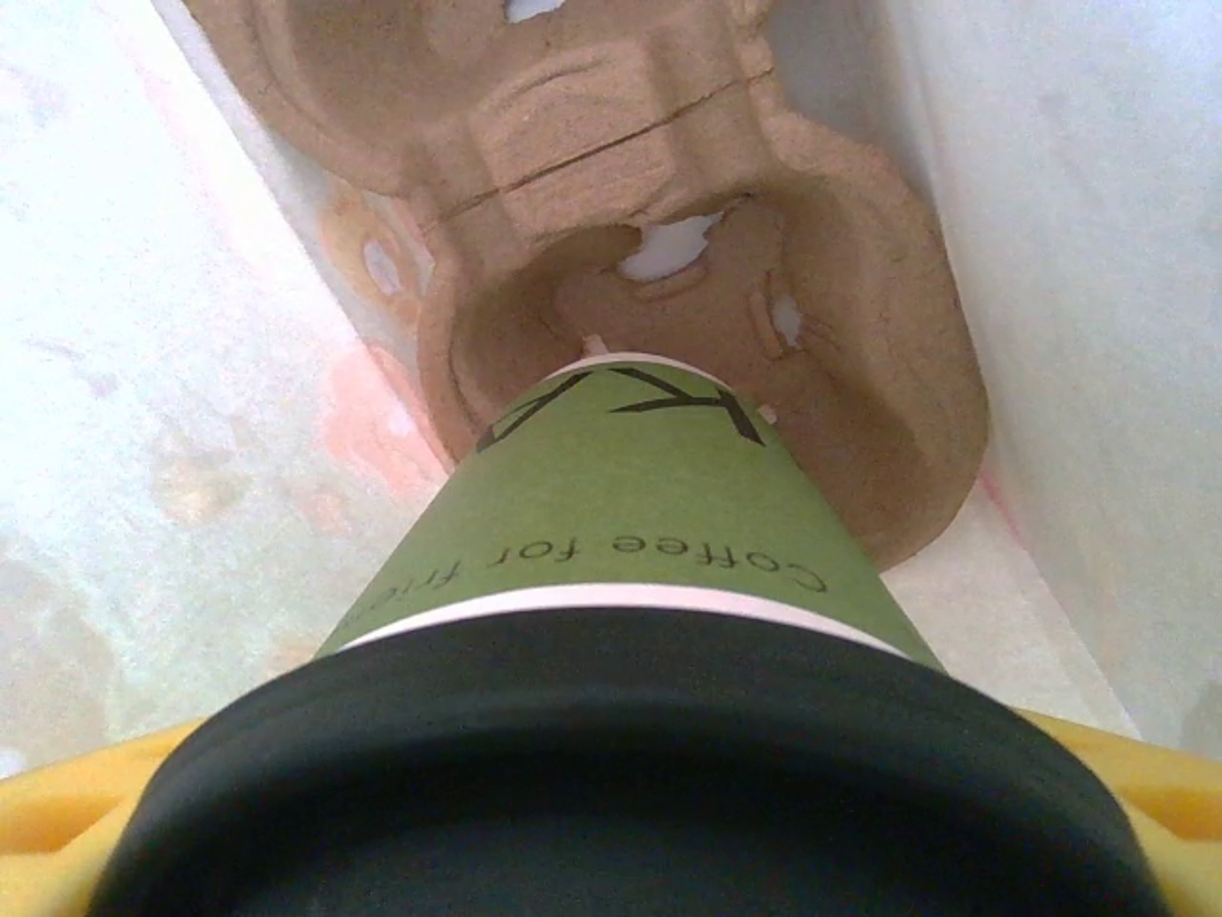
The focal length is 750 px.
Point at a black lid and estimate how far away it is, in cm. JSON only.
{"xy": [608, 759], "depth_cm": 5.2}
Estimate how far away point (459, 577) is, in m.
0.07
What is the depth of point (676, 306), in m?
0.19
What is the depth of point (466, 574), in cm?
7.1
